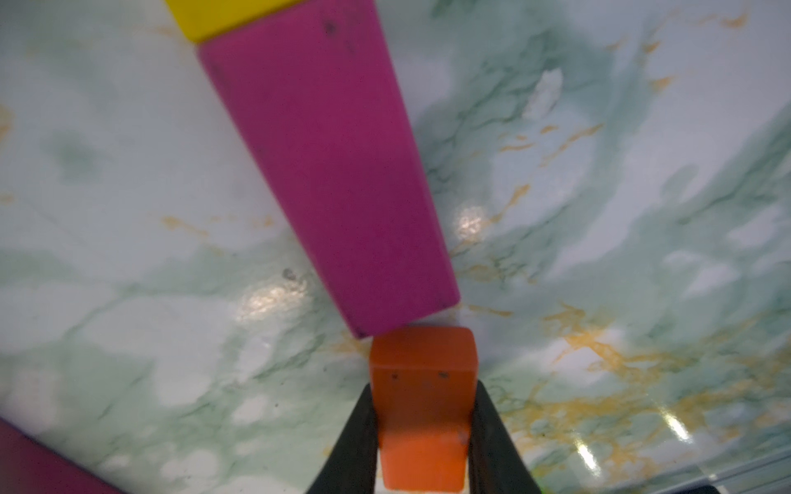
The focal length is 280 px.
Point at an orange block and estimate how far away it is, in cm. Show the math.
Position in the image: (424, 359)
Opposite edges: (374, 407), (472, 410)
Size in pixels = √((472 - 374)² + (410 - 407)²) = 98 px
True size ≈ 2.8 cm
Depth = focal length · true size / size in pixels = 280 · 2.8 / 98 = 8.0 cm
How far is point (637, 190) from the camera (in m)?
0.079
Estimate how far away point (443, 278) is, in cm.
6.4
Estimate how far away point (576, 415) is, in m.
0.122
